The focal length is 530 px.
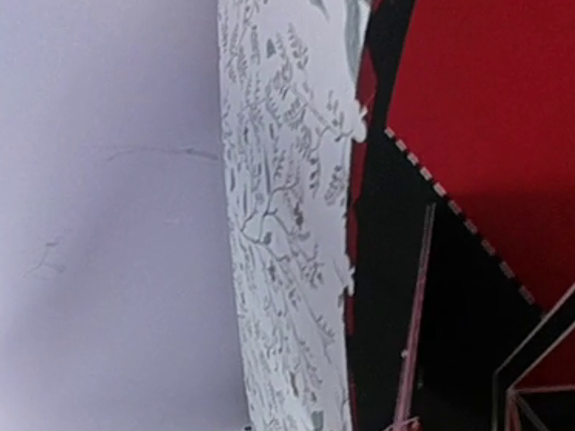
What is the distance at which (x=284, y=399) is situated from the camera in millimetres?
371

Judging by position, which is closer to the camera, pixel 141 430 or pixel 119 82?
pixel 119 82

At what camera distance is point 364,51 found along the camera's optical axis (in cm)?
15.8

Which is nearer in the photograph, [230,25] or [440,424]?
[440,424]

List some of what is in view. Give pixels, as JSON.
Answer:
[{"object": "single card", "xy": [409, 359]}]

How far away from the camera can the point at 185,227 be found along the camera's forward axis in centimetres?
58.5

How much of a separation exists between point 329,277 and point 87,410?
0.520 meters

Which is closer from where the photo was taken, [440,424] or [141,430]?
[440,424]

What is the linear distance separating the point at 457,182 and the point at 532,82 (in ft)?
0.114

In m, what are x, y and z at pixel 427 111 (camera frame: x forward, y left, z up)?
(0.126, -0.034, 0.026)

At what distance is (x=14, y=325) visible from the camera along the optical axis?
22.16 inches

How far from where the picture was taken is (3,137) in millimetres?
509

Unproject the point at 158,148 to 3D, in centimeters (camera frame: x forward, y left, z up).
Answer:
(55.6, 14.0, 7.3)

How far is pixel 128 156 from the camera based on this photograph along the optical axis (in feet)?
1.805

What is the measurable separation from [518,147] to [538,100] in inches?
0.43

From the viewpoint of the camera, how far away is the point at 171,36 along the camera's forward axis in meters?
0.526

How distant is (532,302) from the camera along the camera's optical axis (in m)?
0.094

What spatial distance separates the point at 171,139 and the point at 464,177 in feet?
1.572
